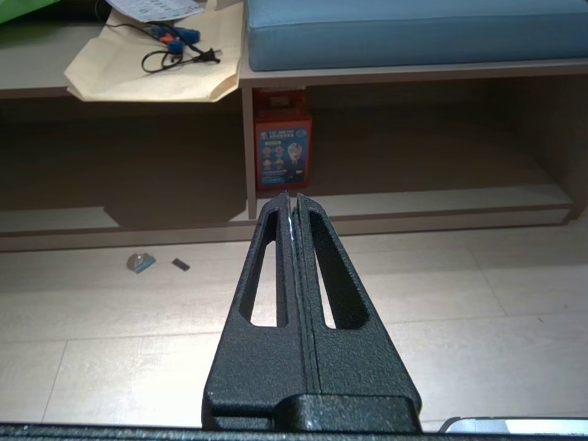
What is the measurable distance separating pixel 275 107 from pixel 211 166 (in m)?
0.254

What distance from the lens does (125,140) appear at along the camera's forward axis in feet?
3.727

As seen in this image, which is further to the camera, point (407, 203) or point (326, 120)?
point (326, 120)

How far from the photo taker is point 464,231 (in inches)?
41.38

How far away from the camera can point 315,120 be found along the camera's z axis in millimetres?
1242

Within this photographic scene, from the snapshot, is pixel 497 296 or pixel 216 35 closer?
pixel 216 35

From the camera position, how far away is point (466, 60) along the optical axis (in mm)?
754

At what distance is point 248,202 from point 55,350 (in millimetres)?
506

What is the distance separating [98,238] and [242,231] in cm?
34.5

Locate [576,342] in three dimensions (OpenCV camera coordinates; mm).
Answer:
(562, 245, 845)

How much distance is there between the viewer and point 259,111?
92.0 centimetres

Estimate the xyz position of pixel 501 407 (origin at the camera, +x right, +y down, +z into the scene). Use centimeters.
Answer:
(36.8, 33.4, 73.9)

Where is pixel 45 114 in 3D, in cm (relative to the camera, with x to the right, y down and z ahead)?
(-78.2, -33.4, 118.5)

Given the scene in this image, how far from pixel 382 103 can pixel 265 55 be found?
0.707 meters

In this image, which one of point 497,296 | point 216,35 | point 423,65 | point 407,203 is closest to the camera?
point 423,65

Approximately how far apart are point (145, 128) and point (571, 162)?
1.145 meters

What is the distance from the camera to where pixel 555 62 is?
2.526 ft

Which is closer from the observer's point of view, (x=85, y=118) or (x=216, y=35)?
(x=216, y=35)

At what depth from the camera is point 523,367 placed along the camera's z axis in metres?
0.800

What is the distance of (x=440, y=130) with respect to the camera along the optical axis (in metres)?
1.228

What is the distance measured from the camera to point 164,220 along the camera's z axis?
3.049 feet

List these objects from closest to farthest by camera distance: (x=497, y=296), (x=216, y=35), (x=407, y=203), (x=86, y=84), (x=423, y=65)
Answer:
1. (x=86, y=84)
2. (x=423, y=65)
3. (x=216, y=35)
4. (x=497, y=296)
5. (x=407, y=203)

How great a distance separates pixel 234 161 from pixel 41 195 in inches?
19.98
